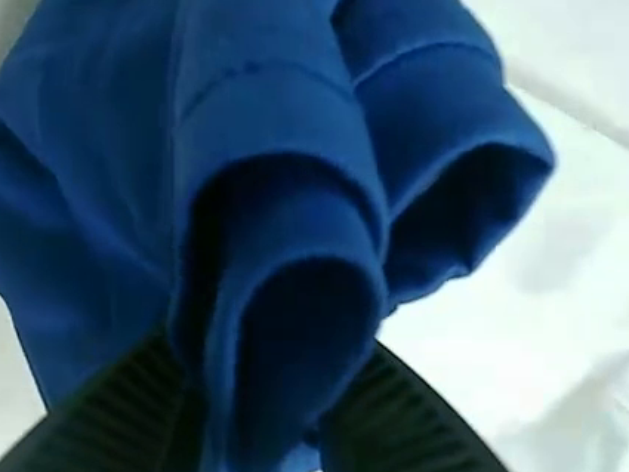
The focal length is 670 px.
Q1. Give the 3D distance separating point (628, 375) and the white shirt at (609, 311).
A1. ~2.7 cm

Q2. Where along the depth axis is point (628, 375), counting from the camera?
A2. 25.6 cm.

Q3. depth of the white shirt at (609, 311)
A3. Estimated at 24.9 cm.

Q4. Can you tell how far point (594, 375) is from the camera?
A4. Its depth is about 25.5 cm.

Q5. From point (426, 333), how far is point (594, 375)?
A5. Looks like 7.0 cm.

